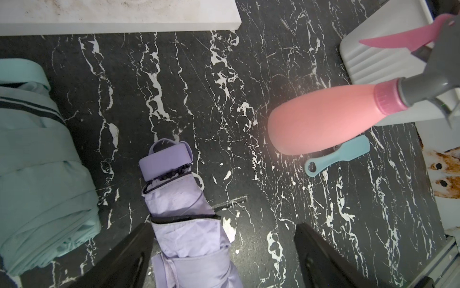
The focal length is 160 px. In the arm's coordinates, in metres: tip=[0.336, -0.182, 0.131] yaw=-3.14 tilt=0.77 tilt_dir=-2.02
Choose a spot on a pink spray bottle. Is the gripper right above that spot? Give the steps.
Pink spray bottle: at (318, 120)
Going straight down, the gripper lands at: (197, 209)
Error right in the image ≈ 0.132 m
Error up in the image ≈ 0.090 m
Image right, in the arm's axes = (cos(yaw), sin(yaw)) = (cos(-3.14), sin(-3.14)) = (-1.000, -0.002)
Image up, in the arm's axes = (-sin(yaw), cos(yaw)) = (0.002, -1.000)
Move = error right · image right + error up · image up = 0.132 · (-1.000, -0.002) + 0.090 · (0.002, -1.000) = (-0.132, -0.090) m
Goal = tip + move = (0.336, -0.182) + (-0.132, -0.090) = (0.204, -0.272) m
Length of the move = √((-0.132)² + (-0.090)²) = 0.160 m
Lined up (within 0.02 m)? 0.160 ≥ 0.02, so no
